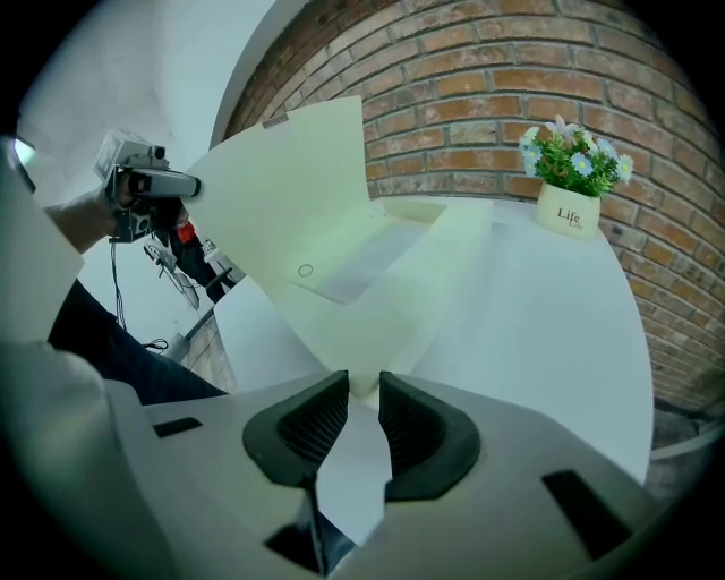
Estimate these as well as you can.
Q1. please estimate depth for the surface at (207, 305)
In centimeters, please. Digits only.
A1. 178.8

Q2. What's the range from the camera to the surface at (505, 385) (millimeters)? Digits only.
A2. 112

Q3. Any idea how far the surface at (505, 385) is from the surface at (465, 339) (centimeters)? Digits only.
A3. 5.8

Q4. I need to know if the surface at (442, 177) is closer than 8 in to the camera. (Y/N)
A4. N

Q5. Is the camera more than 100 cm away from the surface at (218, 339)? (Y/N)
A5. Y

